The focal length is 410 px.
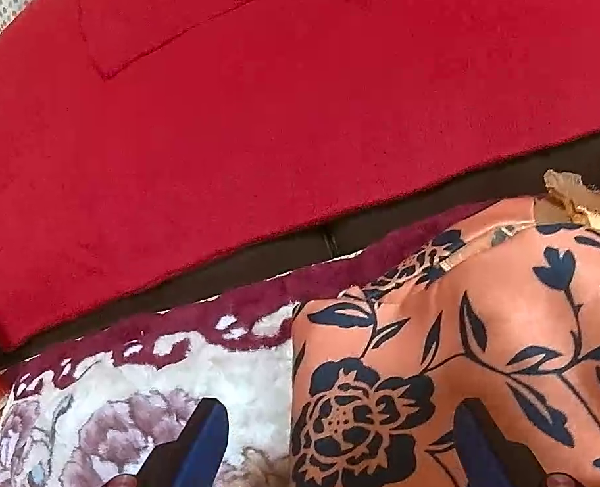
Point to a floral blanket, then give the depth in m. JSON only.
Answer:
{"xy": [129, 439], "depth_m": 0.253}

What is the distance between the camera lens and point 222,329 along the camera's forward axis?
1.049 ft

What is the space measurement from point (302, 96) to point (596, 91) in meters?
0.275

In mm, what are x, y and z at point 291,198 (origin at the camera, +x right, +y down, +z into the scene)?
(-8, -42, 375)

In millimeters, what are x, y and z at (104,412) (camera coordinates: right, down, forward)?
(-165, 132, 284)

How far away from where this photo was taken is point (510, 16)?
0.292 m

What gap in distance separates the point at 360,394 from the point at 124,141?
15.08 inches

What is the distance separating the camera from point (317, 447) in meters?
0.163

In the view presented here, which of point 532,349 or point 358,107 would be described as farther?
point 358,107

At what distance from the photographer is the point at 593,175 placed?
29.1 centimetres

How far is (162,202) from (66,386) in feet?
0.705

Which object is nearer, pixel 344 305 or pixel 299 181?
pixel 344 305

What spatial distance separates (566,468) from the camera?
0.330 ft

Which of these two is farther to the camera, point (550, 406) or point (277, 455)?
point (277, 455)

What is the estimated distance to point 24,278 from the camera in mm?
472

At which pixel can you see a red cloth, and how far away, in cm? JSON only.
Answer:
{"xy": [339, 77], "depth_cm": 35.3}

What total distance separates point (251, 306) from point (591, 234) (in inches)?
10.13

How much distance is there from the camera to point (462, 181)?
334mm

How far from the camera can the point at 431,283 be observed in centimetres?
22.5
